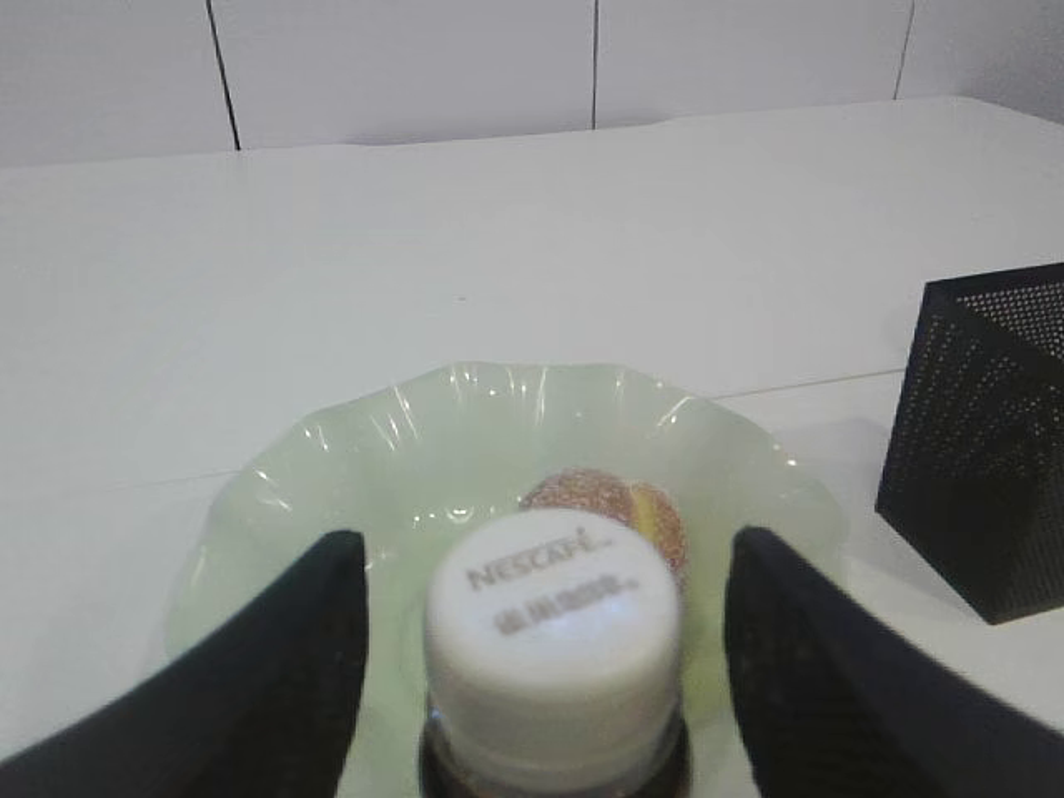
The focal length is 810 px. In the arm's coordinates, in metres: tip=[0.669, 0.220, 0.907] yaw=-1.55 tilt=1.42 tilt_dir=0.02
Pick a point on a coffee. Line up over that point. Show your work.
Coffee: at (552, 650)
Where the gripper would land: (548, 587)
Error right in the image: about -0.001 m
Error up in the image: about -0.026 m
Image right, in the arm's axes = (cos(yaw), sin(yaw)) = (cos(-1.55), sin(-1.55)) = (0.021, -1.000)
Image up, in the arm's axes = (-sin(yaw), cos(yaw)) = (1.000, 0.021)
Move = error right * image right + error up * image up = -0.001 * (0.021, -1.000) + (-0.026) * (1.000, 0.021) = (-0.026, 0.000) m
Goal = tip + move = (0.669, 0.220) + (-0.026, 0.000) = (0.643, 0.220) m
Length of the move = sqrt((-0.026)^2 + 0.000^2) = 0.026 m
Lined up to begin with (within 0.02 m)? 0.026 >= 0.02, so no
